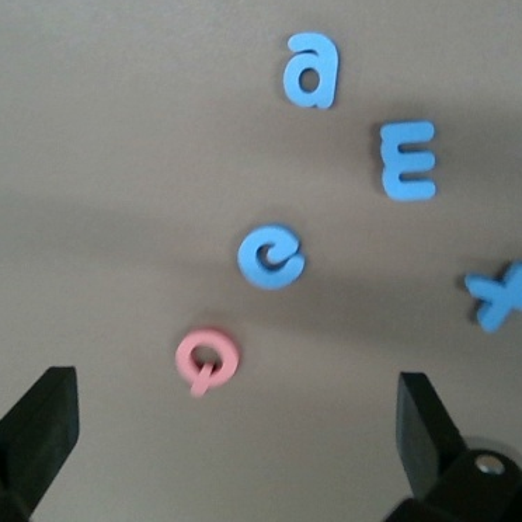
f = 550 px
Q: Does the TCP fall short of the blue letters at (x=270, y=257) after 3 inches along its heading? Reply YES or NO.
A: YES.
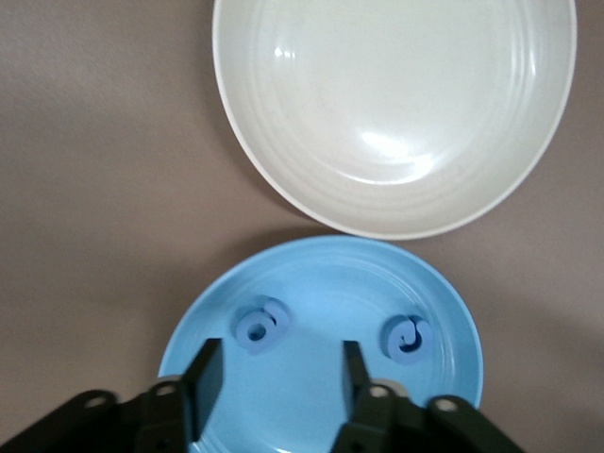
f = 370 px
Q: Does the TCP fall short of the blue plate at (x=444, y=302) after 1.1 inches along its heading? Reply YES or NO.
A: YES.
